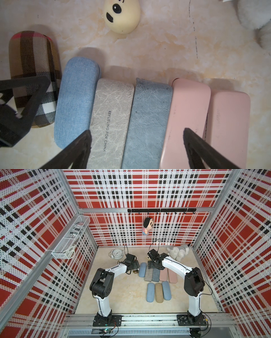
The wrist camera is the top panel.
what depth is the slate case at [147, 117] at
Measure in meters. Roughly is fine. Return JSON.
=> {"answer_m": 0.17}
How much do the fingers need to go left or right to get in line with the slate case at [147, 117]? Measure in meters. Roughly is fine. Return JSON. Positive means right.
=> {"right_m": 0.02}
Would a 0.028 m advance of the TCP along its approach vector fall short of the grey case at [113, 111]? Return JSON.
=> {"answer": true}
Should the TCP slide left or right to align with the grey case at [113, 111]? Return JSON.
=> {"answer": "left"}
